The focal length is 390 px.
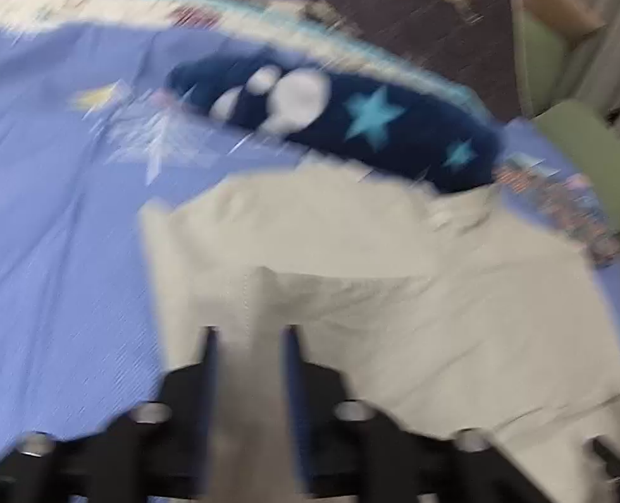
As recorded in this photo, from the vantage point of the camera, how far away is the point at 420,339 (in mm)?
233

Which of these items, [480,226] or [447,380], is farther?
[480,226]

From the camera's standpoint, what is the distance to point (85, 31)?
18.38 inches

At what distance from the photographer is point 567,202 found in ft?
1.683

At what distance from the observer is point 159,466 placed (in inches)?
2.56

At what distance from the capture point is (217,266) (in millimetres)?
211

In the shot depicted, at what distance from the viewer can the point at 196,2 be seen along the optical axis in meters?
0.602

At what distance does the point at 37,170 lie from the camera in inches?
9.94

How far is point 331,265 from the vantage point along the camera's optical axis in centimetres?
24.6

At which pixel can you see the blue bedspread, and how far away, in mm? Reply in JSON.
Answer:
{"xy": [38, 222], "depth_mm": 220}

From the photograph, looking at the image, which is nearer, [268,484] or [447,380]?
[268,484]

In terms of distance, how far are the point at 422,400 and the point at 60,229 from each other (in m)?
0.246

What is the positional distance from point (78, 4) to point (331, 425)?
77.4 centimetres

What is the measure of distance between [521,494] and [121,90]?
0.529 metres

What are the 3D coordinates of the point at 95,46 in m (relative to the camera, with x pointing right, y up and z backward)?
(-0.311, 0.311, -0.461)

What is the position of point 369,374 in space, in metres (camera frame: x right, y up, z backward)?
(0.034, -0.066, -0.203)

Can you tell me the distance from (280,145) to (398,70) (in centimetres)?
55.8

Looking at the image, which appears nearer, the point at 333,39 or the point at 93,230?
the point at 93,230
